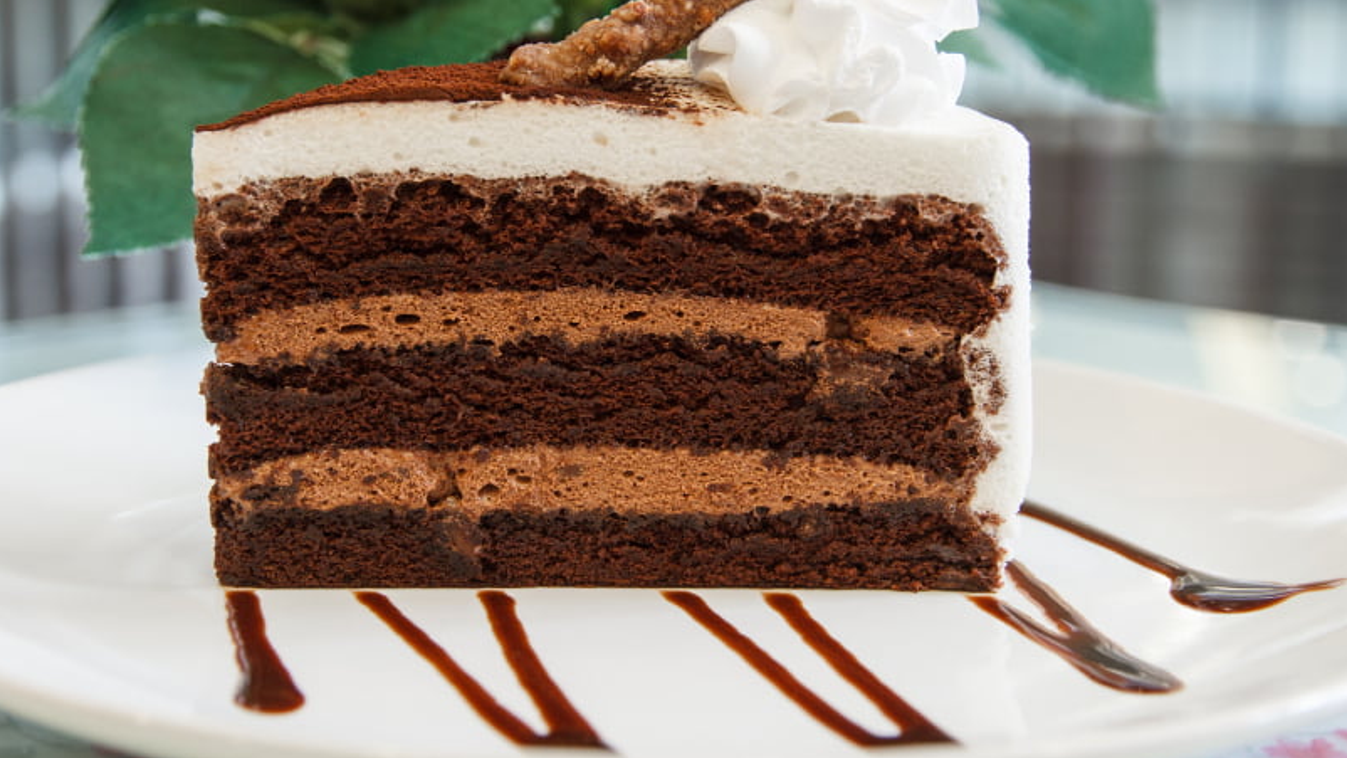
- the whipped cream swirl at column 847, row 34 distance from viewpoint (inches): 11.4
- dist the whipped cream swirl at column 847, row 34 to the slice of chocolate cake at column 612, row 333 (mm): 49
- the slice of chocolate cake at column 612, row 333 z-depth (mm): 303
